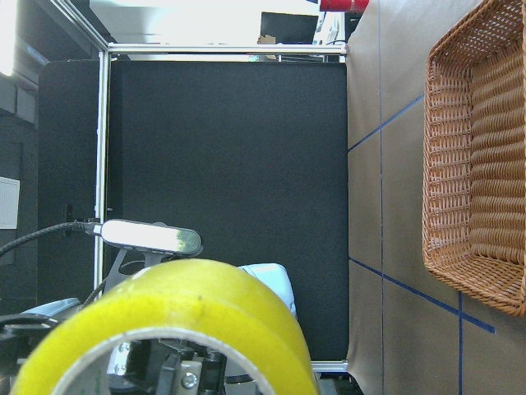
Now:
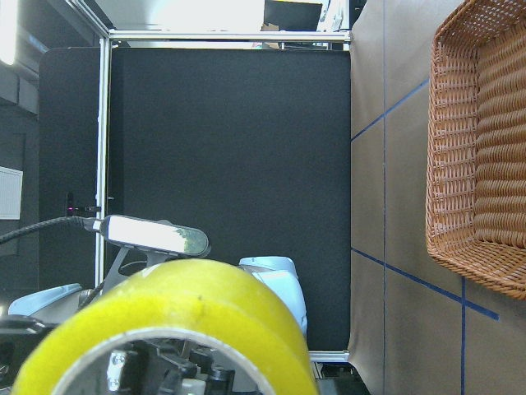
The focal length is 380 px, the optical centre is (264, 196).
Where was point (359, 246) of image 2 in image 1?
[357, 256]
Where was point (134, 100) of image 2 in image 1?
[133, 112]
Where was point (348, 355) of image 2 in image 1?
[346, 364]
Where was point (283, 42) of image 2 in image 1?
[280, 54]
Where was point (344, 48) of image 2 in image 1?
[340, 60]
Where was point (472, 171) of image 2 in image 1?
[467, 187]
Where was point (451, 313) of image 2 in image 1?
[448, 325]
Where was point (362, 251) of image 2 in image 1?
[360, 261]
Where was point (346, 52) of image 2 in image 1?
[342, 64]
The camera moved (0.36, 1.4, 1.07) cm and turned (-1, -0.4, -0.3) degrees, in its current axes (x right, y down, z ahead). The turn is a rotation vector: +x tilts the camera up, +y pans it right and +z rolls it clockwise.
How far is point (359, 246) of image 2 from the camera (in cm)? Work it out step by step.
In image 1: (357, 256)
Lens distortion: small
With the camera's turn undone = (357, 256) rotated by (1, 0.4, 0.3) degrees = (359, 250)
Disparity in y = 250 - 246 = 4 px, too small to triangulate
Depth by eye ≈ 125.7 cm
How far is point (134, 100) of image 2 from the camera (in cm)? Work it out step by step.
In image 1: (133, 112)
Lens distortion: small
With the camera's turn undone = (133, 112) rotated by (1, 0.4, 0.3) degrees = (136, 105)
Disparity in y = 105 - 100 = 5 px, too small to triangulate
Depth by eye ≈ 142.5 cm
